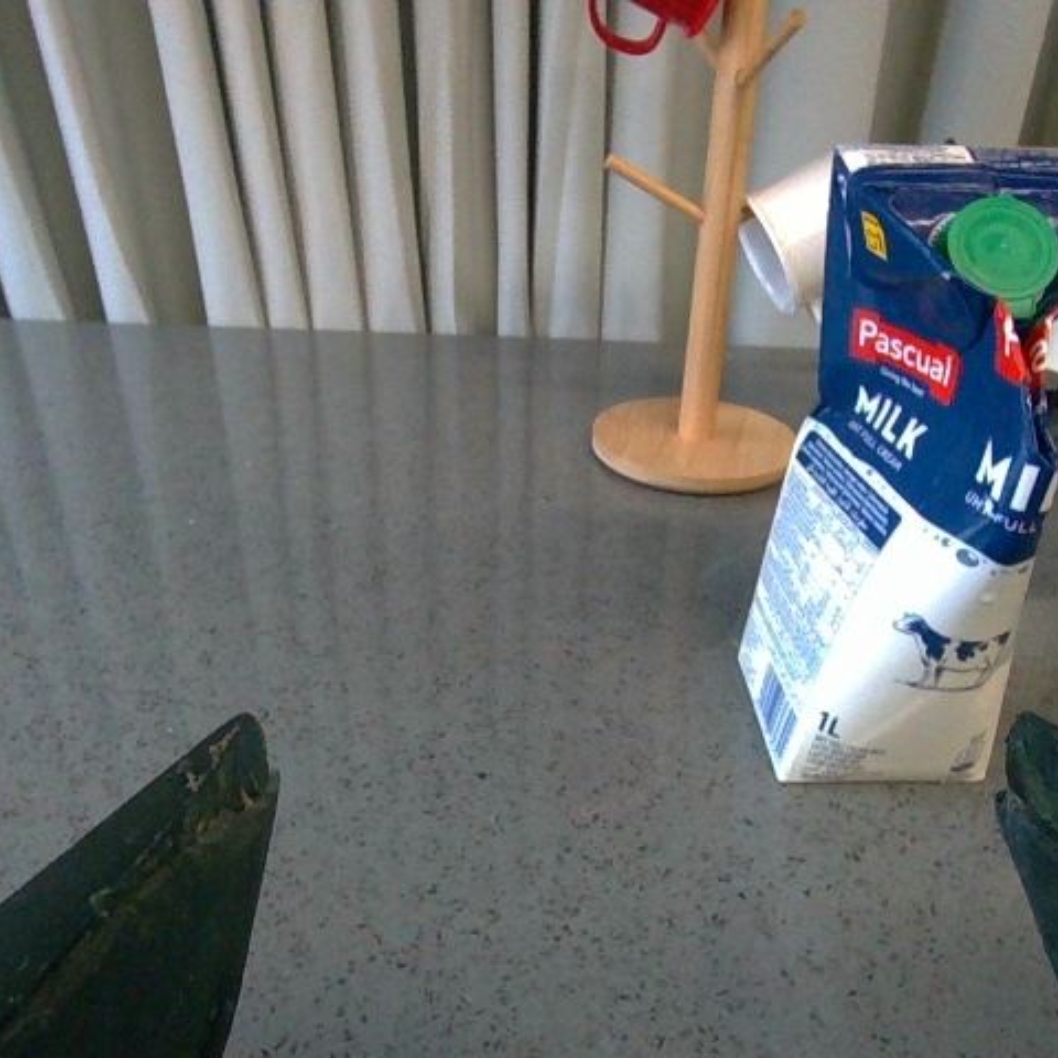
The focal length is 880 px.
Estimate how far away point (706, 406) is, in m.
0.53
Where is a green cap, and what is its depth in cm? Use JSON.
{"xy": [999, 243], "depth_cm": 22.4}
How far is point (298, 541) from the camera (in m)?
0.44
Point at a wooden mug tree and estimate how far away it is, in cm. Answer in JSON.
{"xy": [691, 441], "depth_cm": 53.3}
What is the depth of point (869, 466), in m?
0.27
